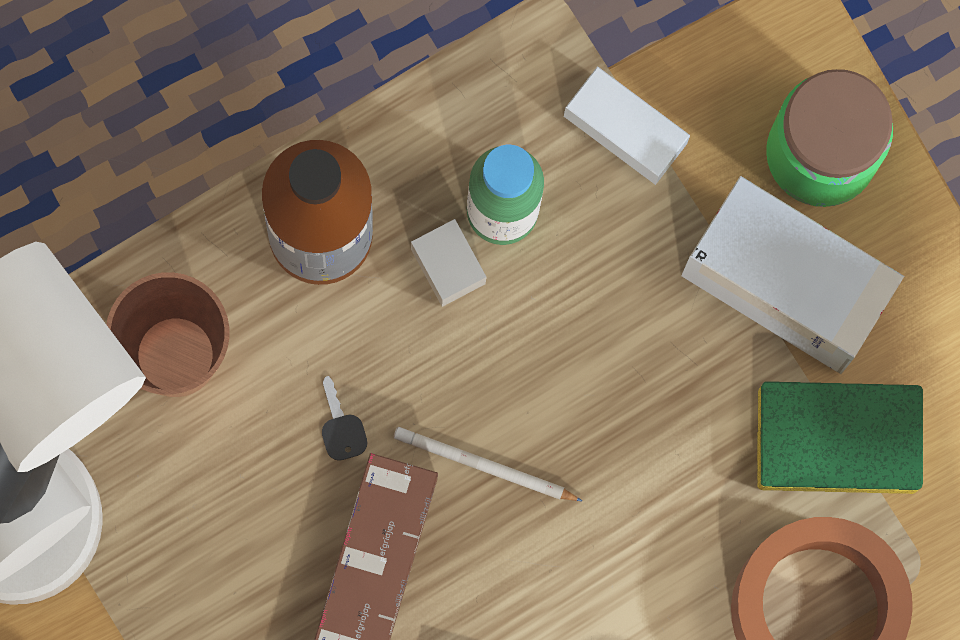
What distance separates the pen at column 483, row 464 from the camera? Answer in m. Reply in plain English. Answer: Maybe 2.3m.
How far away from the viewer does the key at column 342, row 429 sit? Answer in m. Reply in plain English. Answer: Roughly 2.3m.
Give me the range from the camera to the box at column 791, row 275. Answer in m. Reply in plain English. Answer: Somewhere near 2.3m.
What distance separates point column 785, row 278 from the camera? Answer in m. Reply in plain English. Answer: 2.3m.
